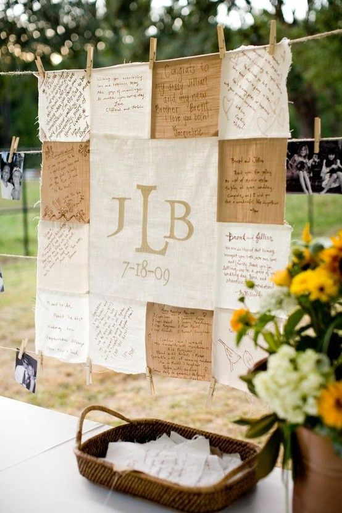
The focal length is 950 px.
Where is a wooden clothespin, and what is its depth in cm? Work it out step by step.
Location: (316, 134)
Endpoints: (316, 152), (317, 117)
Apparent span = √((317 - 316)² + (152 - 117)²) = 35 px
Physical span ≈ 7.1 cm
Distance from the camera = focal length × physical span / apparent span = 950 × 7.1 / 35 = 192.7 cm
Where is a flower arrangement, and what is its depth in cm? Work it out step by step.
Location: (297, 350)
Endpoints: (283, 465), (307, 225)
Apparent span = √((307 - 283)² + (465 - 225)²) = 241 px
Physical span ≈ 40.6 cm
Distance from the camera = focal length × physical span / apparent span = 950 × 40.6 / 241 = 160.0 cm
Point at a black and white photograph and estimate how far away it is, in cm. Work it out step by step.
Location: (26, 371)
Endpoints: (18, 349), (32, 392)
Apparent span = √((32 - 18)² + (392 - 349)²) = 45 px
Physical span ≈ 11.5 cm
Distance from the camera = focal length × physical span / apparent span = 950 × 11.5 / 45 = 242.8 cm
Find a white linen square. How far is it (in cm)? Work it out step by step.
Location: (154, 220)
Endpoints: (147, 141), (160, 302)
Apparent span = √((160 - 147)² + (302 - 141)²) = 162 px
Physical span ≈ 36.8 cm
Distance from the camera = focal length × physical span / apparent span = 950 × 36.8 / 162 = 215.8 cm
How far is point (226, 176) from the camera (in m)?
2.055
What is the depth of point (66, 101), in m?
2.271
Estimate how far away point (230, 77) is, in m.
2.029
